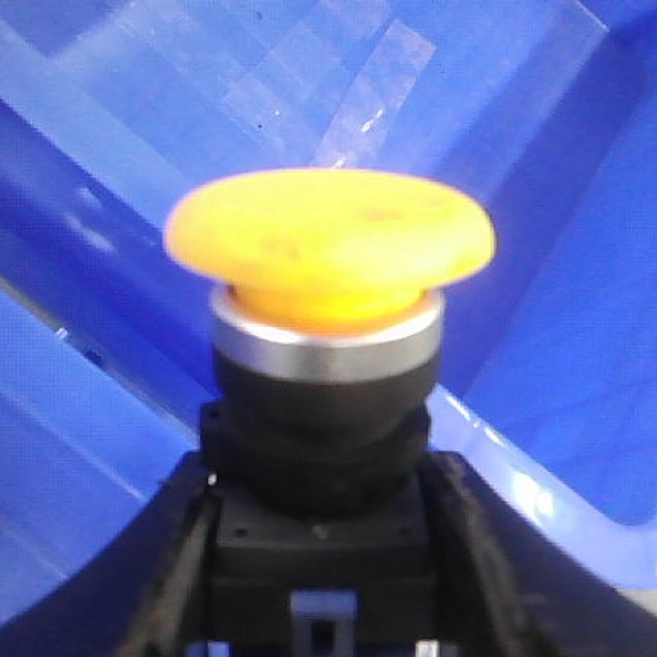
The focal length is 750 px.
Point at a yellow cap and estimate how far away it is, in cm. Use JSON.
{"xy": [324, 251], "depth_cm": 8.7}
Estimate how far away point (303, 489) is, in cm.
9.8
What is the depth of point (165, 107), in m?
0.362
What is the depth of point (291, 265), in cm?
8.7
